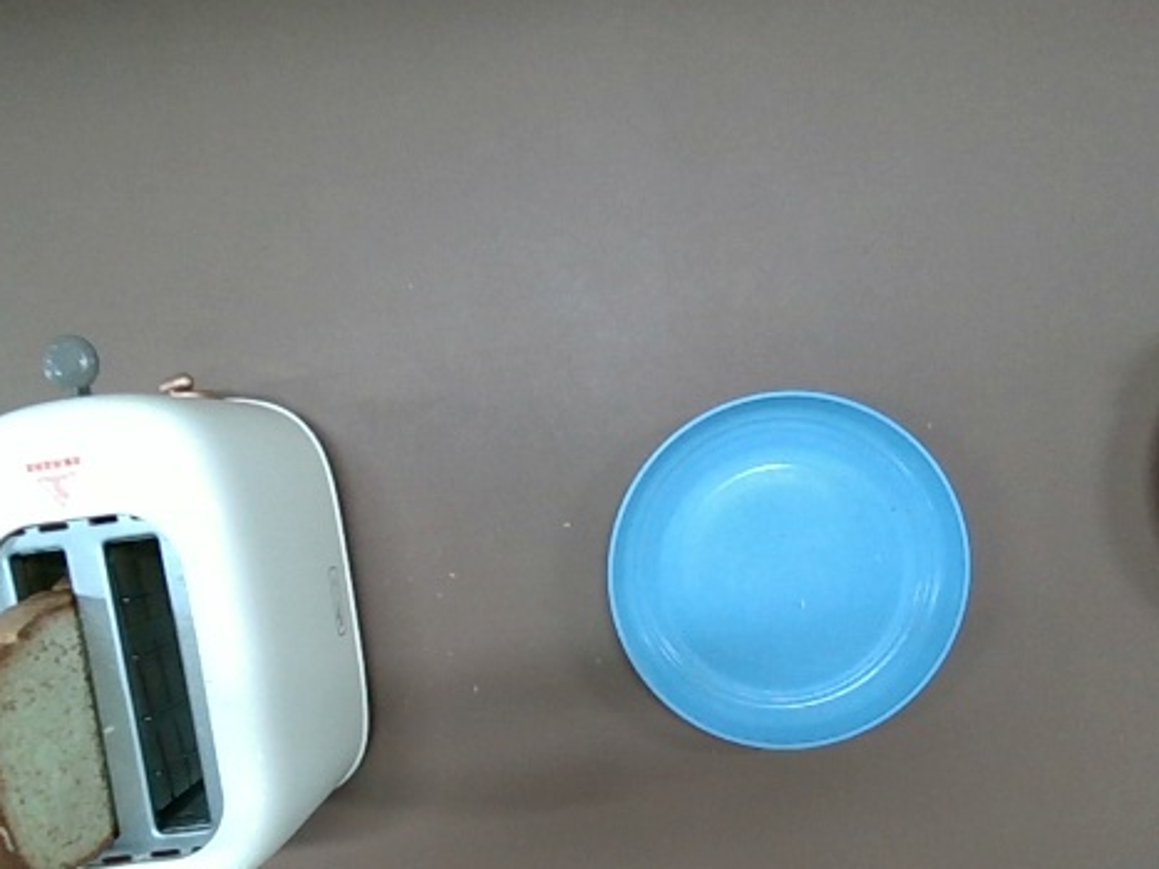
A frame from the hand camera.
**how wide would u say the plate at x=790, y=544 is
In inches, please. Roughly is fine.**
8 inches.

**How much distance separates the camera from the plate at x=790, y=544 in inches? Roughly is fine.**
21 inches.

